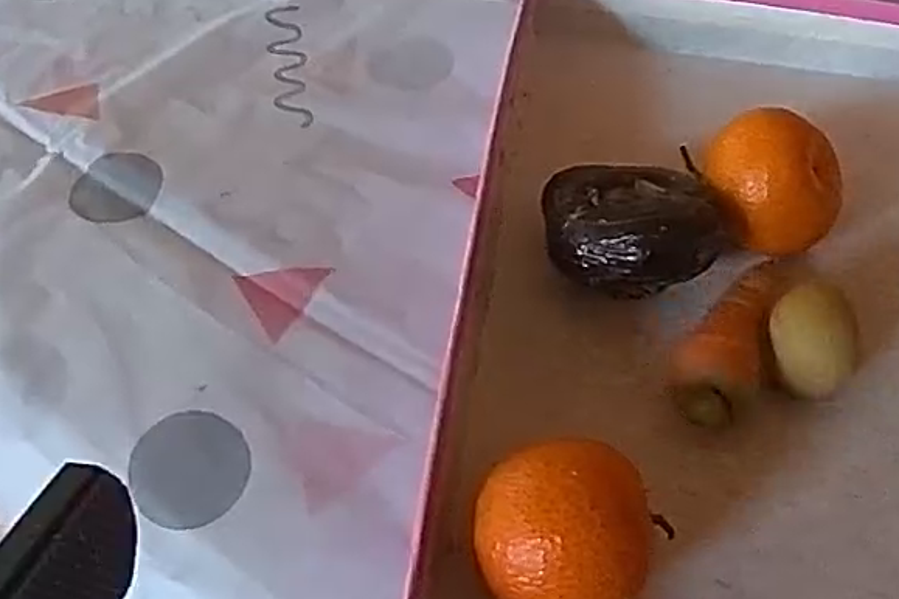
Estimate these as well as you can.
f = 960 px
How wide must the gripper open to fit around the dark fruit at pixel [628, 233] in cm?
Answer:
4.6
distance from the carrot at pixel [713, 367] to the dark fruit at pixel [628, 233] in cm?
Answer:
3.9
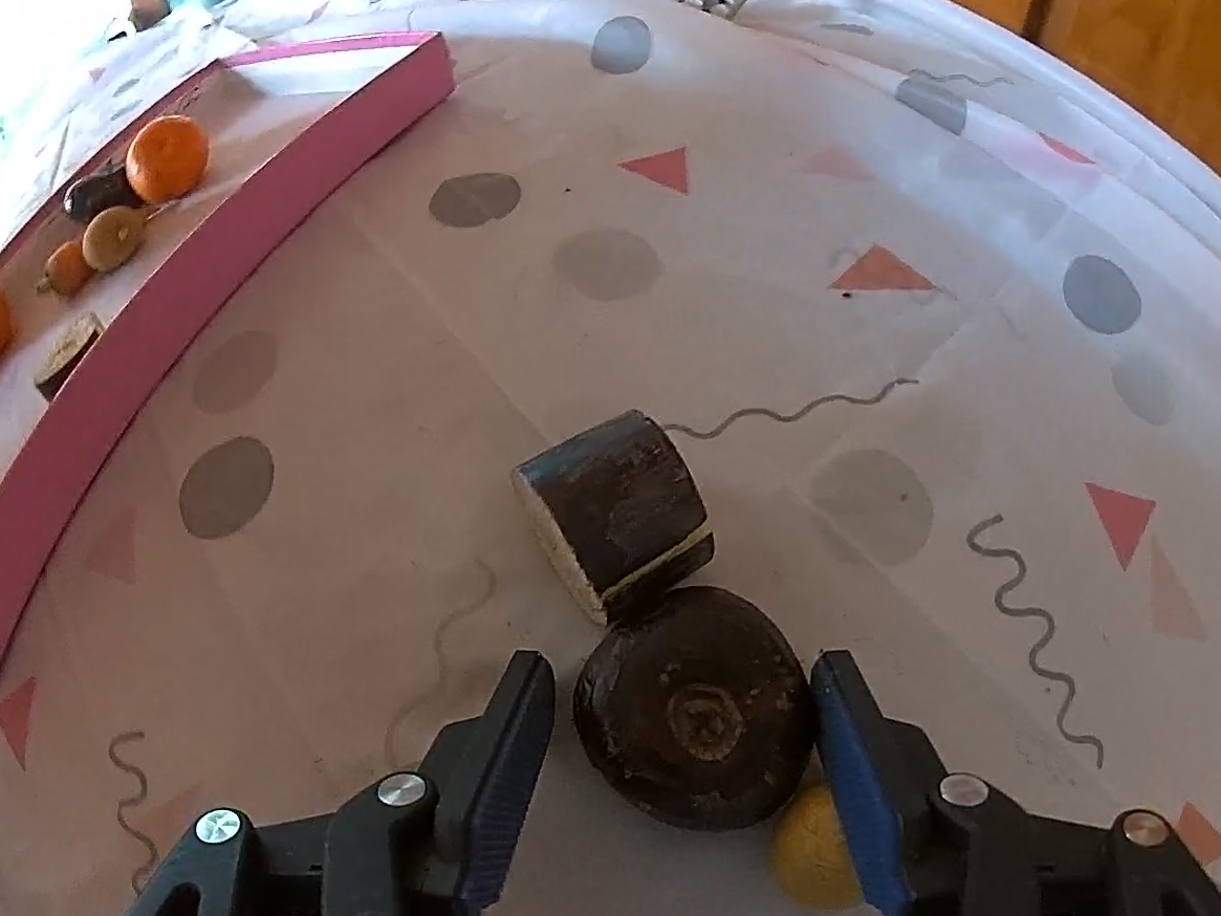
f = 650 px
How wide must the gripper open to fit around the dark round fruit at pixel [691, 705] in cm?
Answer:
4.0
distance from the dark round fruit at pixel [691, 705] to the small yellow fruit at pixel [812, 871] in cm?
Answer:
3.7
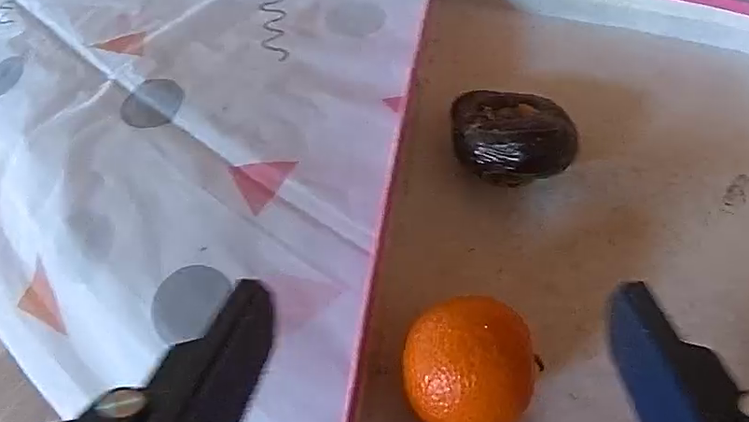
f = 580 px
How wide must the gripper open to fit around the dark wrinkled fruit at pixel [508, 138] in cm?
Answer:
4.4
